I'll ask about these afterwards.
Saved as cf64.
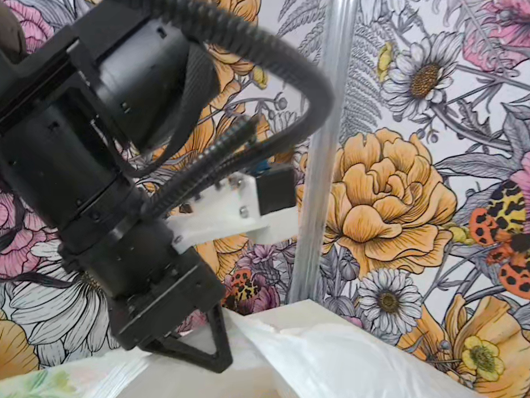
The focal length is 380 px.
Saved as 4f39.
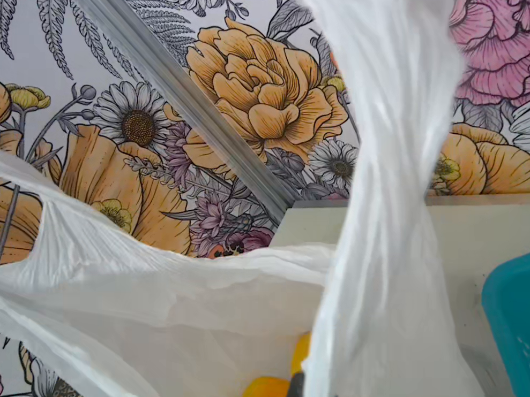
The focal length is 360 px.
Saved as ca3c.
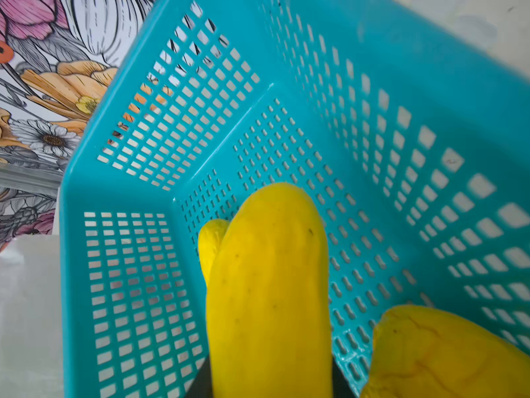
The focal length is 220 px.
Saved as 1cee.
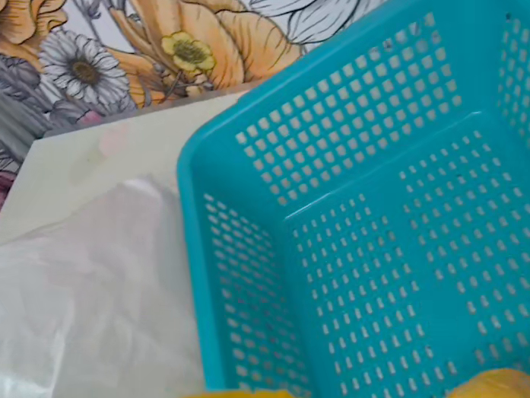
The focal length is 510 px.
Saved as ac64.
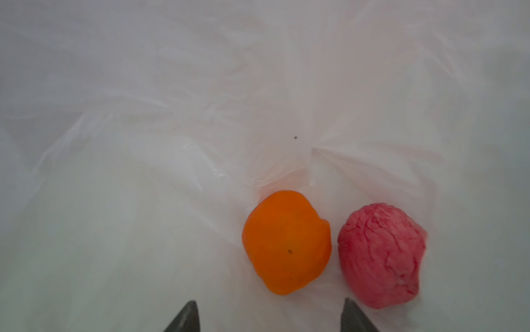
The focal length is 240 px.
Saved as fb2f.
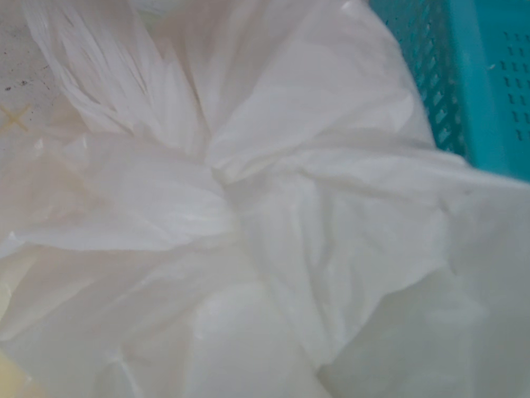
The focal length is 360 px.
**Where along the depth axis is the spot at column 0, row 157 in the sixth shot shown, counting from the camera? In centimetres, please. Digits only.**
20.6

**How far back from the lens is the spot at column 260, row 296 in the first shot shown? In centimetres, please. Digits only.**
85.2

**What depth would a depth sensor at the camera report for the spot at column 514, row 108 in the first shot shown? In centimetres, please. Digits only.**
62.6

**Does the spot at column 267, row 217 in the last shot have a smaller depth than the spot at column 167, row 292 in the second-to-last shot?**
Yes

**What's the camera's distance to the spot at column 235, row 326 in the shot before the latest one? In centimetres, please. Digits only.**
18.7

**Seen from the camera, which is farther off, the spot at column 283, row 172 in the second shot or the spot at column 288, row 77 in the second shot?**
spot at column 283, row 172 in the second shot

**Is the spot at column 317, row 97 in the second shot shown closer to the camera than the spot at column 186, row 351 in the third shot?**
No

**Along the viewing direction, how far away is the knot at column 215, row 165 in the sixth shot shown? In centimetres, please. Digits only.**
10.1

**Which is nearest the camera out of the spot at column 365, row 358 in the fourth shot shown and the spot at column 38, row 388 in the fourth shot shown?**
spot at column 38, row 388 in the fourth shot shown

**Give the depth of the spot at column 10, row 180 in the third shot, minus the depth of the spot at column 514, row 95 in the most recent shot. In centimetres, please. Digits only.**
20.3

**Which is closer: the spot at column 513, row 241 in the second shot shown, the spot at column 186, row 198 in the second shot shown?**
spot at column 513, row 241 in the second shot shown

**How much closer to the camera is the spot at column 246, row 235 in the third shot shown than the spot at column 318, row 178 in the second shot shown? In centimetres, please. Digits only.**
59.6

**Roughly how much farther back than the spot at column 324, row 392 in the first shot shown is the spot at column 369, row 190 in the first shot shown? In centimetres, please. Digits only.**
58.7

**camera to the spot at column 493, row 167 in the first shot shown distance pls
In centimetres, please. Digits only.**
64.4

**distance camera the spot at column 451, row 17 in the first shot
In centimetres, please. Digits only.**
68.9

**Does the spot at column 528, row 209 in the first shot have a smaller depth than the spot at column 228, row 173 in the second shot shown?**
Yes

